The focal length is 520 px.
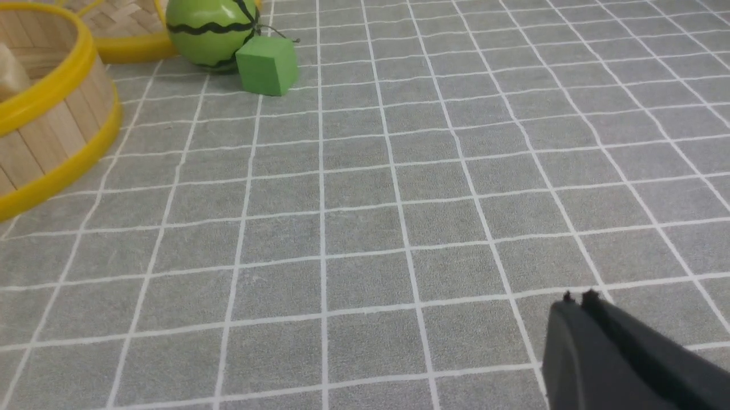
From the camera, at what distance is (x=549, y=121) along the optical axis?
38.5cm

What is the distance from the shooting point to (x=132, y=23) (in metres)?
0.485

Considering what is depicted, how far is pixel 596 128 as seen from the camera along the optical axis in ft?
1.235

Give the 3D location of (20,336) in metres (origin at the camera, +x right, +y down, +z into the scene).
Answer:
(-0.180, 0.062, 0.263)

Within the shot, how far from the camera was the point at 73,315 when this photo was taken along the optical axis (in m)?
0.273

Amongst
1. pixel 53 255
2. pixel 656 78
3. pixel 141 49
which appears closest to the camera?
pixel 53 255

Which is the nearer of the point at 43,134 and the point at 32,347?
the point at 32,347

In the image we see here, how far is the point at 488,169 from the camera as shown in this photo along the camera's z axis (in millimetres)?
347

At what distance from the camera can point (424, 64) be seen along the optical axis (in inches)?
18.07

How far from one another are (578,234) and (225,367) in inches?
8.08

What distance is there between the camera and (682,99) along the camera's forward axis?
1.310 feet

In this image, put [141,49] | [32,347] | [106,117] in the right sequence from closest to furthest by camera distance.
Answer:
[32,347] → [106,117] → [141,49]

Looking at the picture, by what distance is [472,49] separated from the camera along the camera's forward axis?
47.6 cm

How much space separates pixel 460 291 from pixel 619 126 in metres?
0.197

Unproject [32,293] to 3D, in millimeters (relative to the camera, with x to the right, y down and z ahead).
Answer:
(-188, 43, 284)

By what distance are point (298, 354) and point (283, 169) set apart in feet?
0.483

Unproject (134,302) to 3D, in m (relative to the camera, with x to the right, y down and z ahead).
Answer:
(-0.128, 0.047, 0.277)

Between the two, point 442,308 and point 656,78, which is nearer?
point 442,308

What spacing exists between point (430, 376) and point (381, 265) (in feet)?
0.234

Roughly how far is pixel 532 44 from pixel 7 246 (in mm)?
439

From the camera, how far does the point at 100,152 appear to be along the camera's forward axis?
37.4cm

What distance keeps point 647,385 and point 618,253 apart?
0.226m

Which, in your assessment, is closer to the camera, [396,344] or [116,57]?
[396,344]
